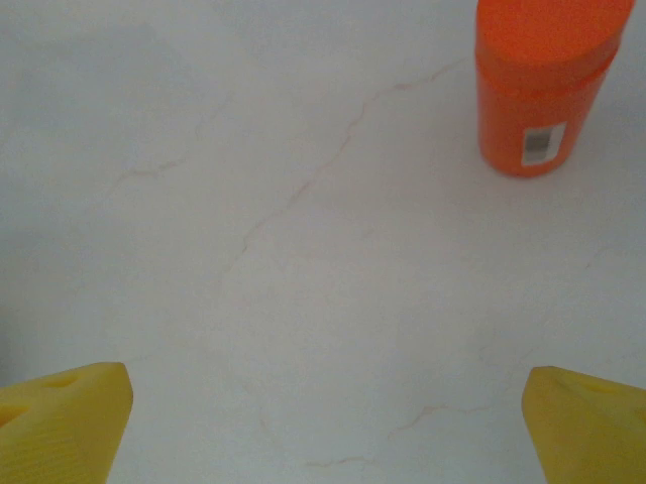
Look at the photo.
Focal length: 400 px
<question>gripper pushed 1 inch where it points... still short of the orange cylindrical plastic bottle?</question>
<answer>Yes</answer>
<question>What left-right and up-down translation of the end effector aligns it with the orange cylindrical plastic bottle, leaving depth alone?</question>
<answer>Right 3.0 inches; up 2.7 inches</answer>
